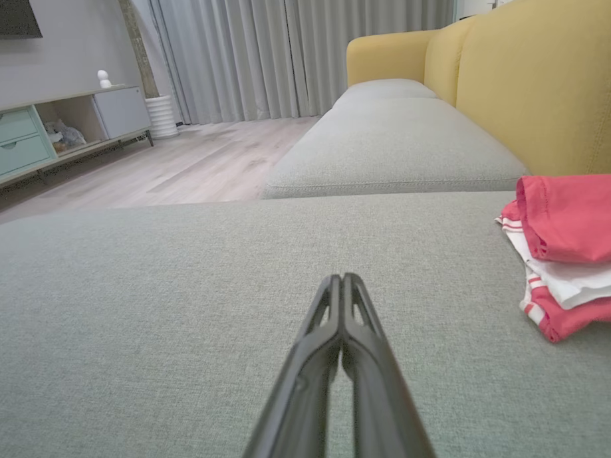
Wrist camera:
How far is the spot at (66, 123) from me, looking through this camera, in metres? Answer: 2.566 metres
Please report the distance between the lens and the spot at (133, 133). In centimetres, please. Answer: 279.6 centimetres
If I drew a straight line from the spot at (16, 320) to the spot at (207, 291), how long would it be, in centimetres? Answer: 16.4 centimetres
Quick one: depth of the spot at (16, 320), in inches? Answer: 11.3 inches
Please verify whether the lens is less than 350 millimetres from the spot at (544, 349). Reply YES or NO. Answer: YES
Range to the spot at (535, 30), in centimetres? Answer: 67.1 centimetres
